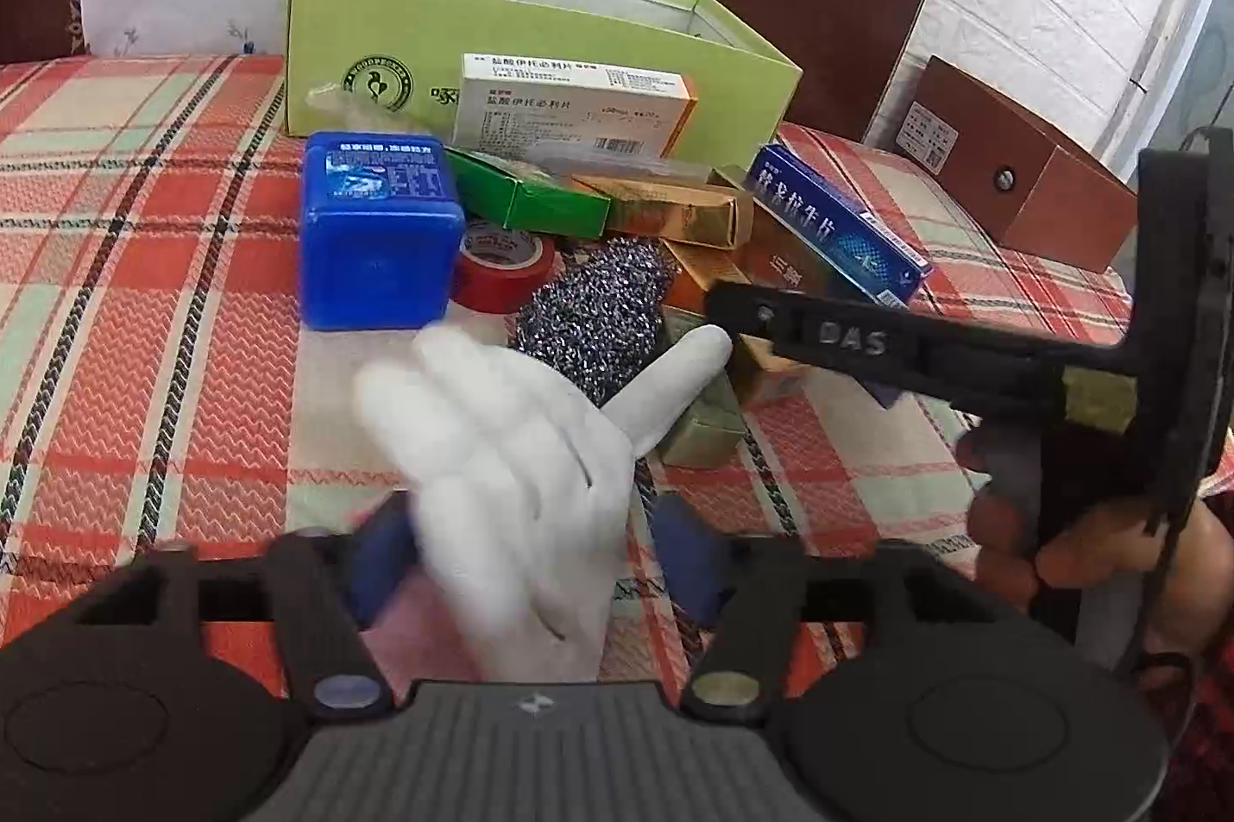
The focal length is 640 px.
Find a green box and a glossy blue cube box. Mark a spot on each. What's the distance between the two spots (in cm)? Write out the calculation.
Green box: at (373, 34), depth ≈ 27.3 cm
Glossy blue cube box: at (382, 222), depth ≈ 19.6 cm
Gap in the image plane ≈ 11.3 cm
Depth gap = 27.3 - 19.6 = 7.7 cm
Distance = sqrt(gap in the image plane^2 + depth gap^2) = sqrt(11.3^2 + 7.7^2) = 13.7 cm
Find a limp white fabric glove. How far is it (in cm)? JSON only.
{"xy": [517, 471], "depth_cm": 14.1}
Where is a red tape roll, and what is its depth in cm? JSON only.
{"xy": [502, 268], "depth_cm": 24.3}
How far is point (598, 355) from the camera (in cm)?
20.6
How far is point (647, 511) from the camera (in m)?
0.197
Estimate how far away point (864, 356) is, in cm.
14.8
